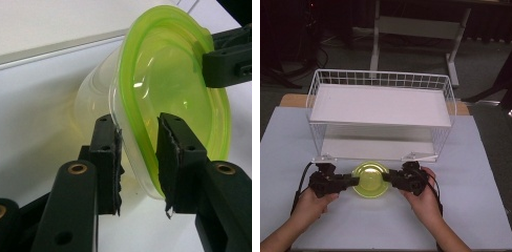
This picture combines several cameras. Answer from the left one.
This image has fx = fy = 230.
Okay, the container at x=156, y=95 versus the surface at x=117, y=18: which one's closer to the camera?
the container at x=156, y=95
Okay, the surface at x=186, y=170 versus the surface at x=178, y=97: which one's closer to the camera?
the surface at x=186, y=170
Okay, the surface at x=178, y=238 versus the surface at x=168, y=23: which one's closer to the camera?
the surface at x=168, y=23
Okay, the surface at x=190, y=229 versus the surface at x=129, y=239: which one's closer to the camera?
the surface at x=129, y=239
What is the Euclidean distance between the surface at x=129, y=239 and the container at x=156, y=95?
0.092 m
